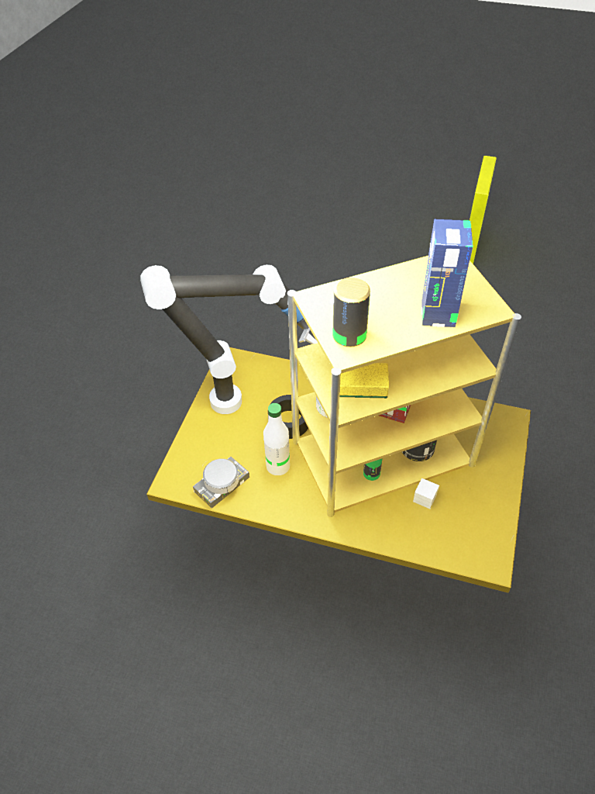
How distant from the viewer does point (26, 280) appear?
3256 millimetres

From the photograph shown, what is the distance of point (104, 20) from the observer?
500.2cm

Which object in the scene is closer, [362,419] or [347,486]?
[362,419]

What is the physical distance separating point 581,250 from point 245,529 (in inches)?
82.22

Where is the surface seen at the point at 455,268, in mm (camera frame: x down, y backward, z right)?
(-228, -1271, 282)

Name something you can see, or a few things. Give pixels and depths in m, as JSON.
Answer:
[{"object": "can", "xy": [350, 312], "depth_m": 1.279}]

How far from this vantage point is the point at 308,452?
1813 millimetres

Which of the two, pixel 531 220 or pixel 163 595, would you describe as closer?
pixel 163 595

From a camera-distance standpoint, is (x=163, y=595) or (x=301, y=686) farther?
(x=163, y=595)

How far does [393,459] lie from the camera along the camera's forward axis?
1.796 m

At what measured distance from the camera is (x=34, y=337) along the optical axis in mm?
3020

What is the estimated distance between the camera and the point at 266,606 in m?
2.246

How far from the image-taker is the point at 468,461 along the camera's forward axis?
1.788 meters

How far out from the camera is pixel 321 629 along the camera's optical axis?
2197 mm

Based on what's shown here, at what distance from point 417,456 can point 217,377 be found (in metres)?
0.536

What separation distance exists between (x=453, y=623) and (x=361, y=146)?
270.2 centimetres

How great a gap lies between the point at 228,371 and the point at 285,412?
214 mm

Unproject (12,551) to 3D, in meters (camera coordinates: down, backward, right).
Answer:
(0.516, -2.382, -0.953)
